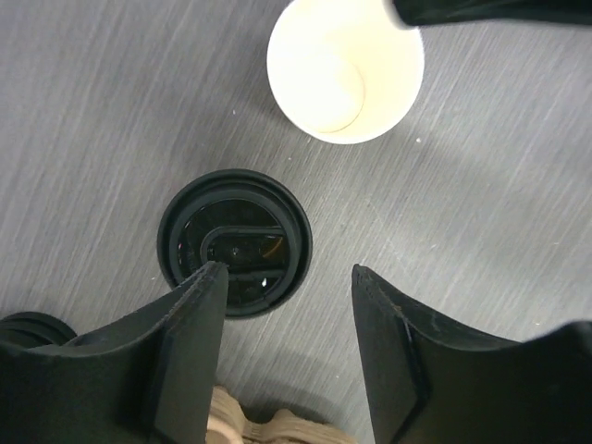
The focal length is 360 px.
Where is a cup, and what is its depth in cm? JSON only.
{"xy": [346, 60], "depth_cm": 28.4}
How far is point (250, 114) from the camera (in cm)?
29.2
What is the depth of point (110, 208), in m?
0.297
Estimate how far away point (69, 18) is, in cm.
27.4
